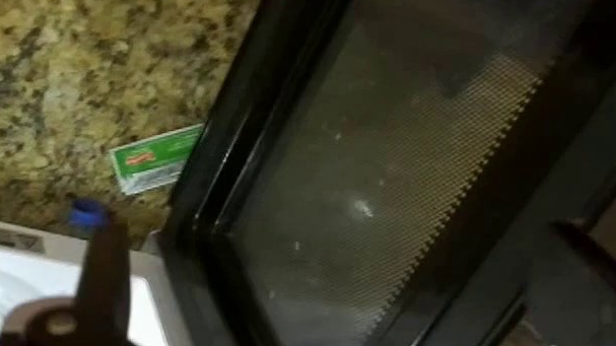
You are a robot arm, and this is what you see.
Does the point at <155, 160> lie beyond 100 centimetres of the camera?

No.

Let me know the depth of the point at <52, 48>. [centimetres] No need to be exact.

I'd estimate 45 centimetres.

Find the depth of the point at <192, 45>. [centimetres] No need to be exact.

Somewhere near 49 centimetres.

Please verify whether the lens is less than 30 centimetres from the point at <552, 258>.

Yes.

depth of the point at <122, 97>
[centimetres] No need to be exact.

It's about 49 centimetres away.

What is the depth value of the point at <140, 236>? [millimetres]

562 millimetres, roughly.

